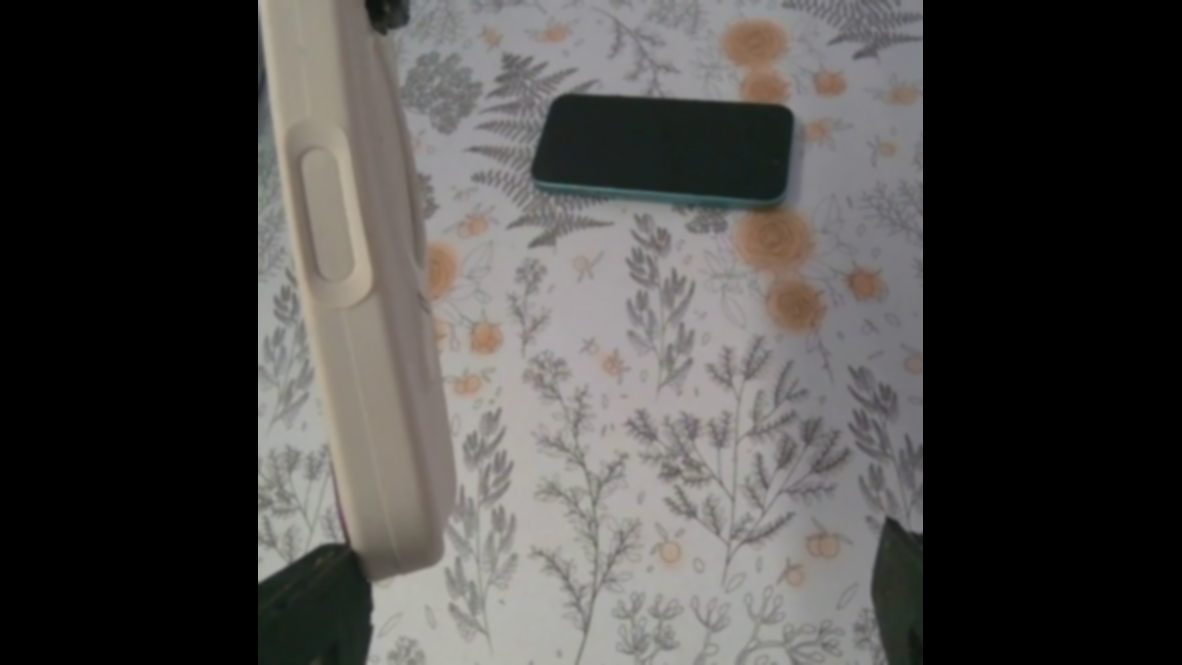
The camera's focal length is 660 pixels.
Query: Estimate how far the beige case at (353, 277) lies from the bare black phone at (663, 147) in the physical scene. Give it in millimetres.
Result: 312 millimetres
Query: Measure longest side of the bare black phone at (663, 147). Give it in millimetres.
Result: 148 millimetres
